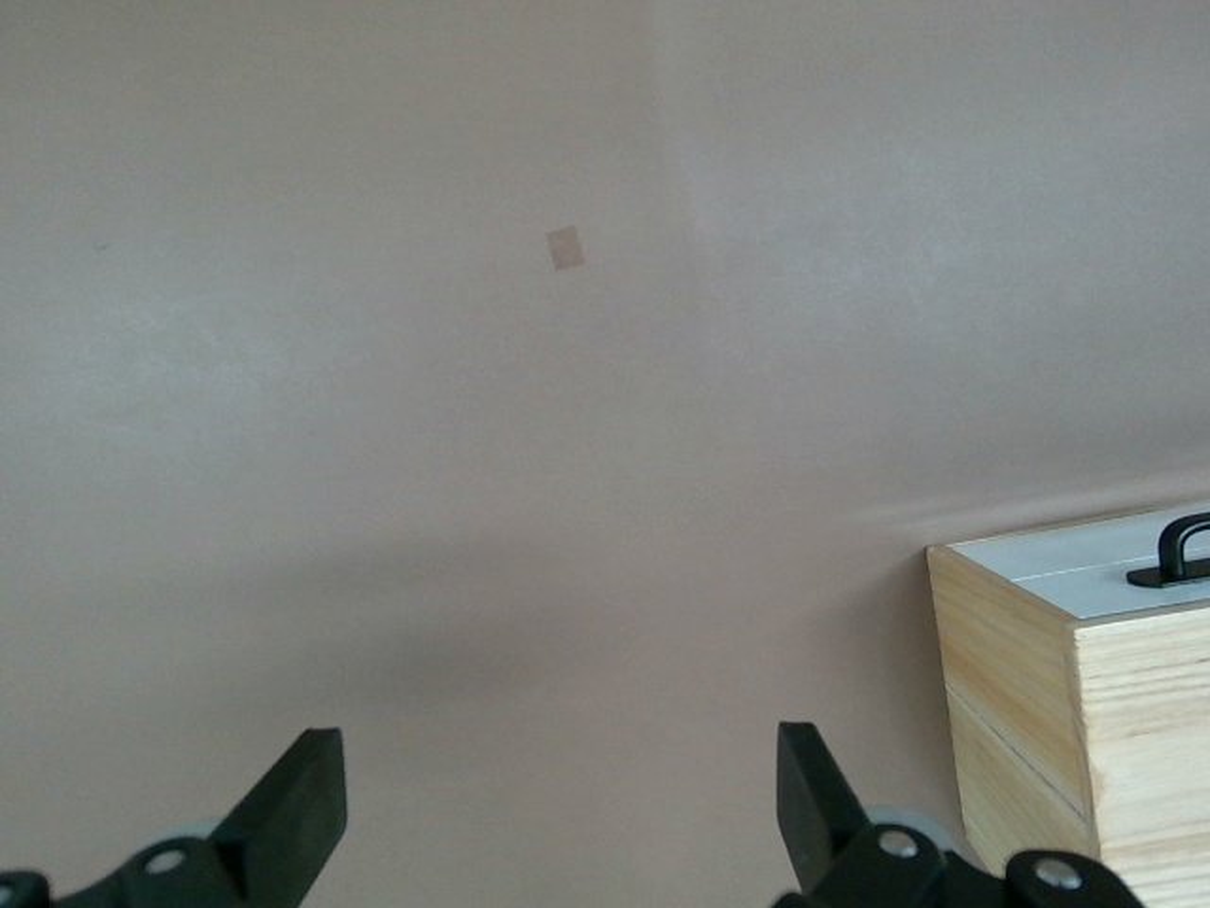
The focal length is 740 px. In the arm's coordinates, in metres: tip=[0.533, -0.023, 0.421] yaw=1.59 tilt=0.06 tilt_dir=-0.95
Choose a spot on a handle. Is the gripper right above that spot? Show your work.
Handle: at (1175, 568)
Spot straight below the gripper: (623, 475)
Offset right in the picture ≈ 0.318 m
Offset up in the picture ≈ -0.036 m
Picture right, in the arm's axes = (cos(yaw), sin(yaw)) = (cos(1.59), sin(1.59)) = (-0.019, 1.000)
Picture up, in the arm's axes = (-sin(yaw), cos(yaw)) = (-1.000, -0.019)
Move = offset right * picture right + offset up * picture up = 0.318 * (-0.019, 1.000) + (-0.036) * (-1.000, -0.019) = (0.030, 0.319) m
Target = tip + move = (0.533, -0.023) + (0.030, 0.319) = (0.563, 0.296) m
Length of the move = sqrt(0.030^2 + 0.319^2) = 0.320 m
Lined up (within 0.02 m)? 0.320 >= 0.02, so no
